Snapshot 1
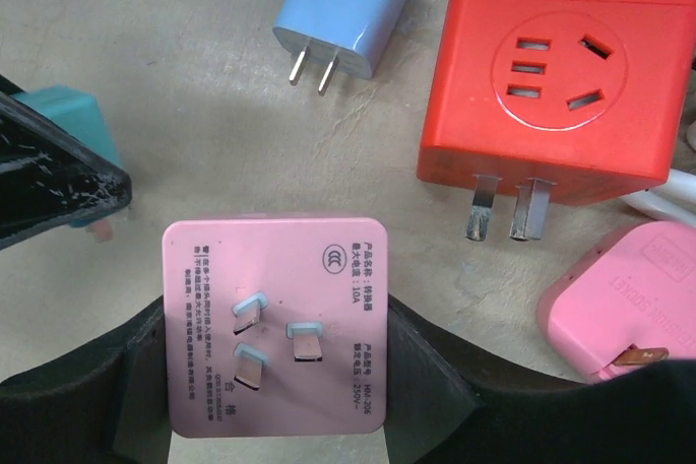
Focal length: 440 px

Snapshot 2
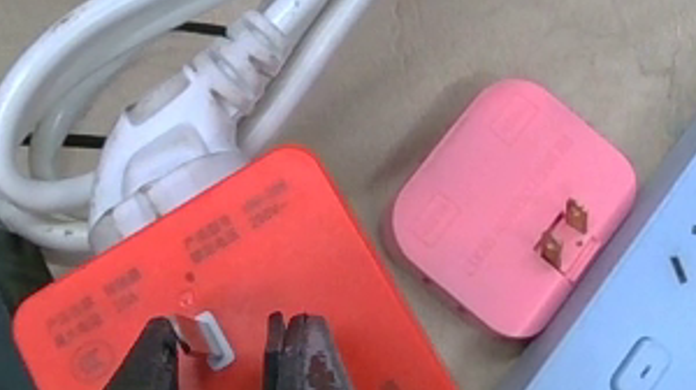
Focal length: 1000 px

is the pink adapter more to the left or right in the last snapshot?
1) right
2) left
1
